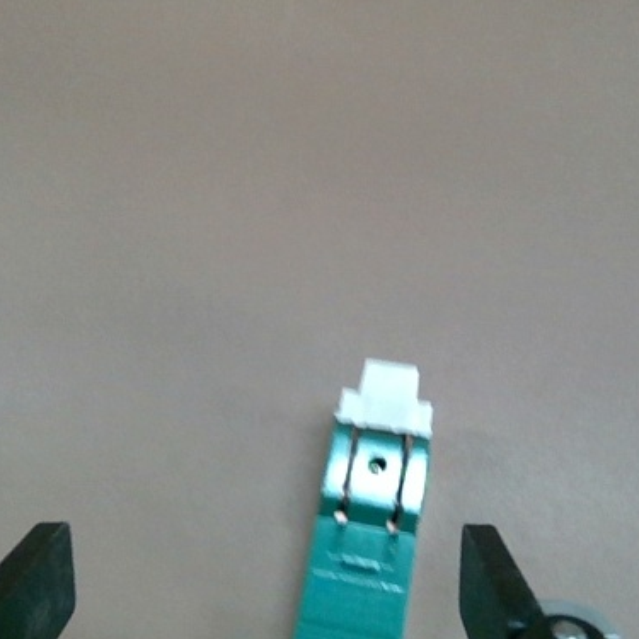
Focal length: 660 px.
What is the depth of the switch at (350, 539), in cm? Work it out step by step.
Real span ≈ 4.3 cm
Opposite edges: (312, 534), (415, 549)
Apparent span = √((415 - 312)² + (549 - 534)²) = 104 px
Distance from the camera = focal length × real span / apparent span = 660 × 4.3 / 104 = 27.3 cm
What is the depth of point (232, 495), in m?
0.311
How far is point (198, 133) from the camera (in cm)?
39.1
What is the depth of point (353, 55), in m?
0.411
